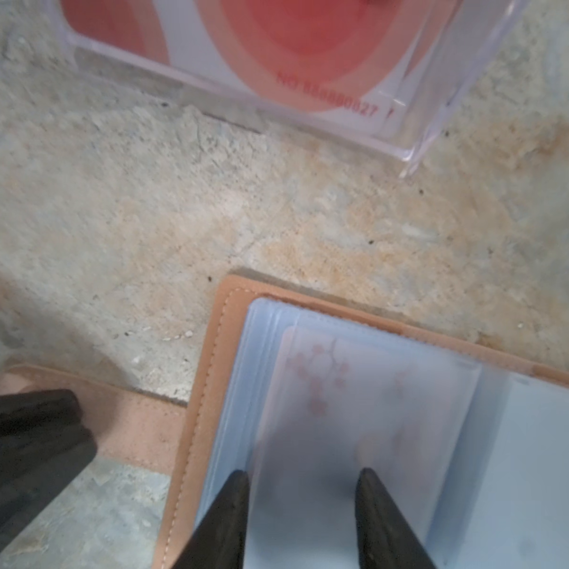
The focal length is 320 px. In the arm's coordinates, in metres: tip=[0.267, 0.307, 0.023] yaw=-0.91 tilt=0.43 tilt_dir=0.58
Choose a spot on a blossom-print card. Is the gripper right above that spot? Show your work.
Blossom-print card: pixel (350, 394)
Going straight down, the gripper lands at: (301, 484)
Offset right in the image ~ 0.015 m
Offset up in the image ~ 0.025 m
Image right, in the arm's axes = (cos(yaw), sin(yaw)) = (cos(-0.91), sin(-0.91)) = (0.614, -0.790)
Image up, in the arm's axes = (-sin(yaw), cos(yaw)) = (0.790, 0.614)
Move = offset right * image right + offset up * image up = 0.015 * (0.614, -0.790) + 0.025 * (0.790, 0.614) = (0.029, 0.004) m
Goal = tip + move = (0.267, 0.307) + (0.029, 0.004) = (0.296, 0.311) m
Distance to move = sqrt(0.029**2 + 0.004**2) = 0.029 m
Lined up (within 0.02 m)? 0.029 >= 0.02, so no
